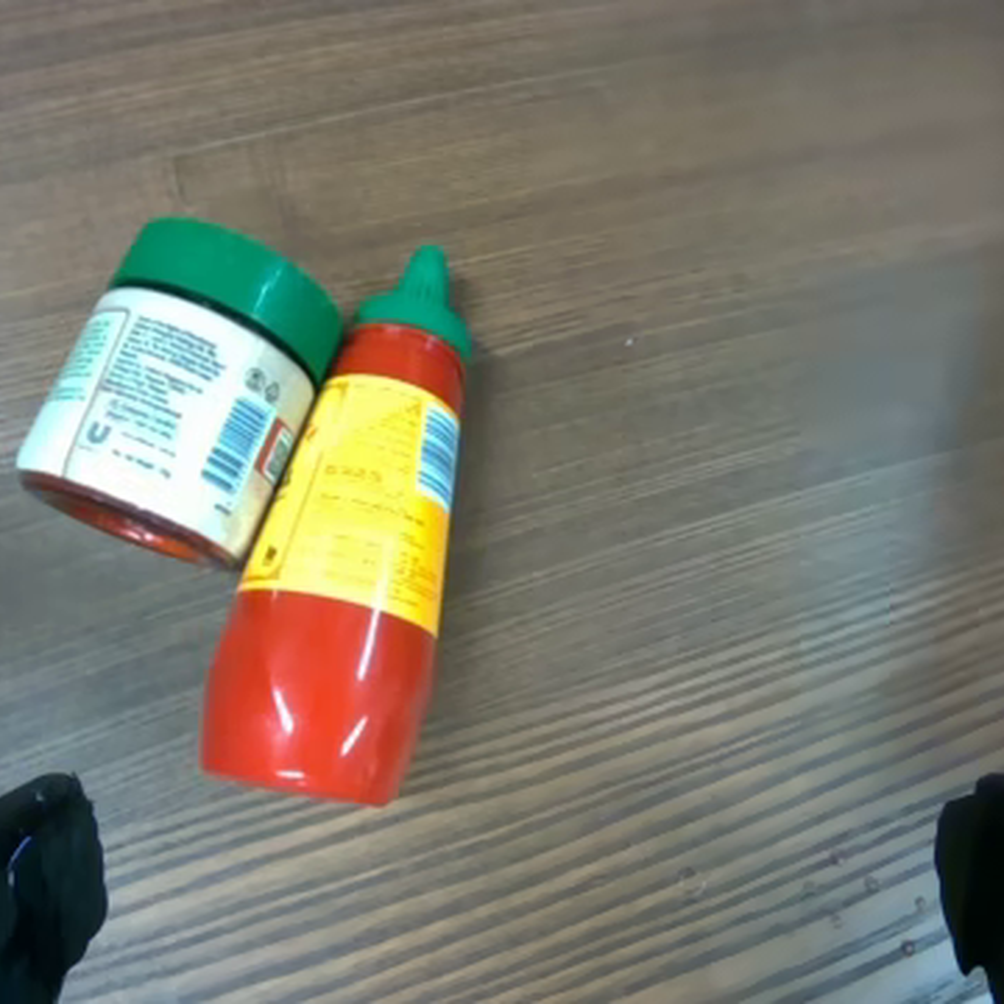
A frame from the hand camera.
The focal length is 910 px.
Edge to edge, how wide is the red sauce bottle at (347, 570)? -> 51 millimeters
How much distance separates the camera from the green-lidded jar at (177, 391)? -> 236 millimeters
